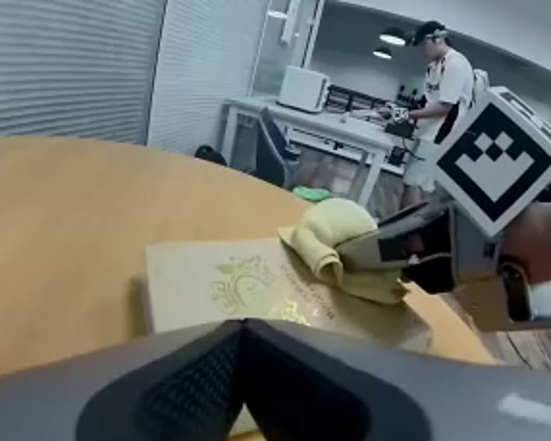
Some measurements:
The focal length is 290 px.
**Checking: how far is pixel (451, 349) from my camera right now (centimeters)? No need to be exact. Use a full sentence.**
Pixel (451, 349) lies at roughly 28 cm from the camera.

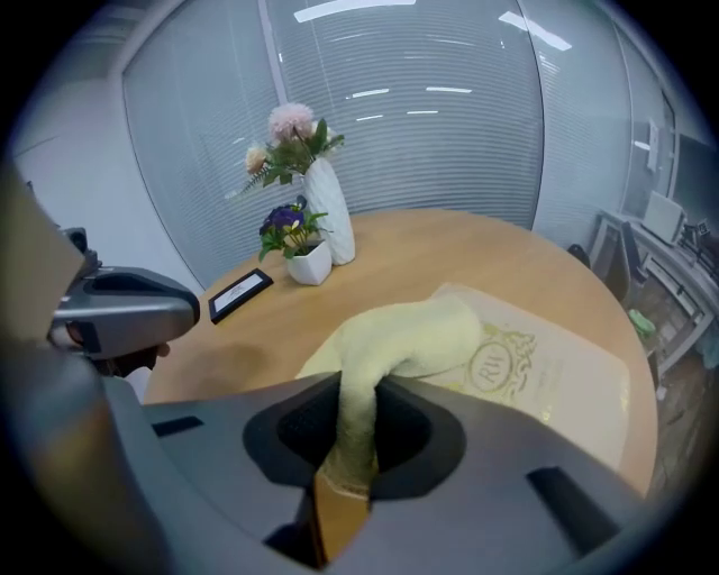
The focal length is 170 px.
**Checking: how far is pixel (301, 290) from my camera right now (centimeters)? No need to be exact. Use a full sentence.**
Pixel (301, 290) lies at roughly 31 cm from the camera.

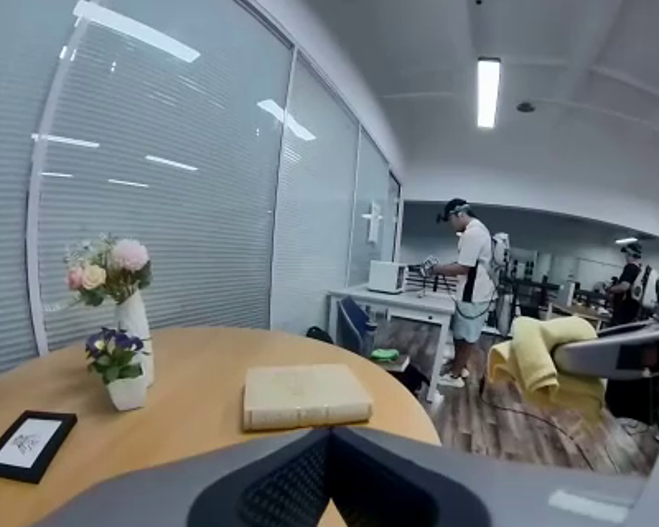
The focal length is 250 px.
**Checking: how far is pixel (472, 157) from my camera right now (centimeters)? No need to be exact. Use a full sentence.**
Pixel (472, 157) lies at roughly 367 cm from the camera.

